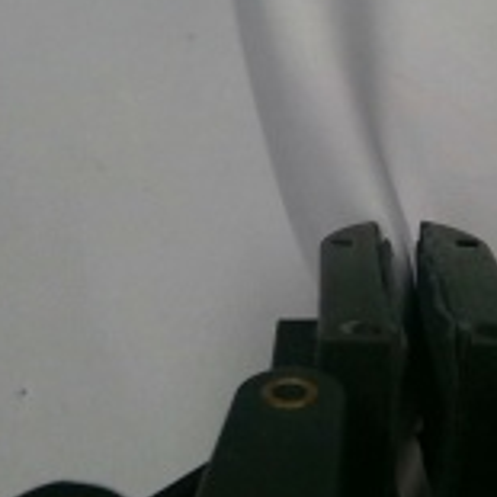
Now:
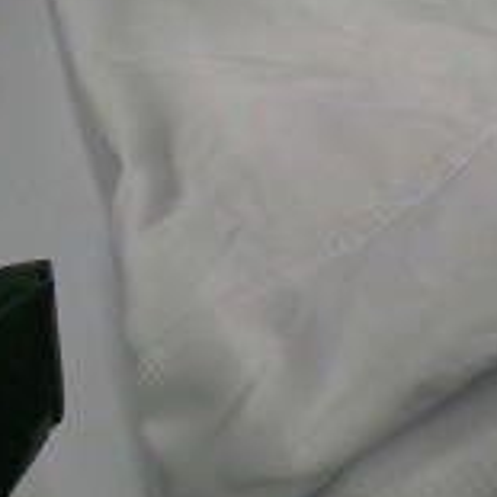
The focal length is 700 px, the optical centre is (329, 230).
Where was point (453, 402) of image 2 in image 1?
out of view
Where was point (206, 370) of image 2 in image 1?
out of view
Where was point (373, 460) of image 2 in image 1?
out of view
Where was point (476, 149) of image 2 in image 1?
out of view
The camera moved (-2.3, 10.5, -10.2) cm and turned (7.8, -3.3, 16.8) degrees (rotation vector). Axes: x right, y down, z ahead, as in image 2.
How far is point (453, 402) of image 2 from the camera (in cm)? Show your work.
In image 1: out of view, so can't triangulate
Depth ≈ 13.8 cm
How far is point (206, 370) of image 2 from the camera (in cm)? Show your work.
In image 1: out of view, so can't triangulate
Depth ≈ 13.9 cm
